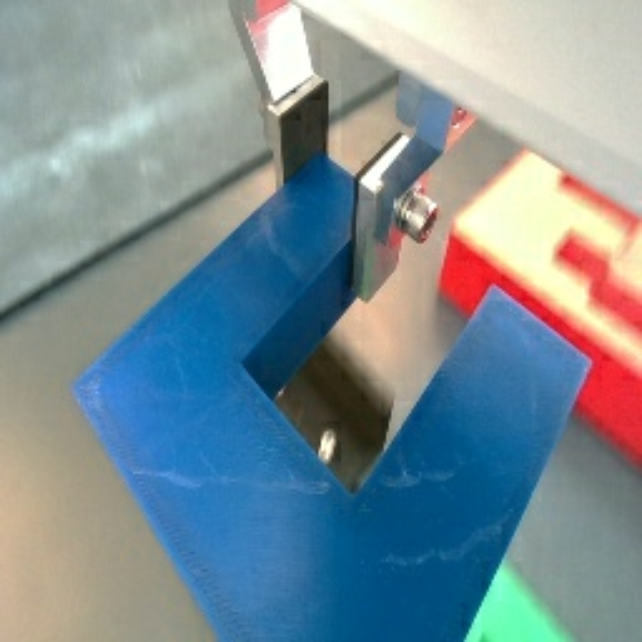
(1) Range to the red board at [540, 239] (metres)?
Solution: 0.288 metres
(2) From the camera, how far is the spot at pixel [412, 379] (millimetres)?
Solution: 292 millimetres
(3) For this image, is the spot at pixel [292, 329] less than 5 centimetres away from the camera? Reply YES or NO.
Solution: NO
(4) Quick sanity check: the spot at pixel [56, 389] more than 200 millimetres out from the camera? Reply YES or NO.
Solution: YES
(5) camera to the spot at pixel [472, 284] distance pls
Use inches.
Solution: 12.0 inches
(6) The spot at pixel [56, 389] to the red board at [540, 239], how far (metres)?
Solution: 0.369 metres
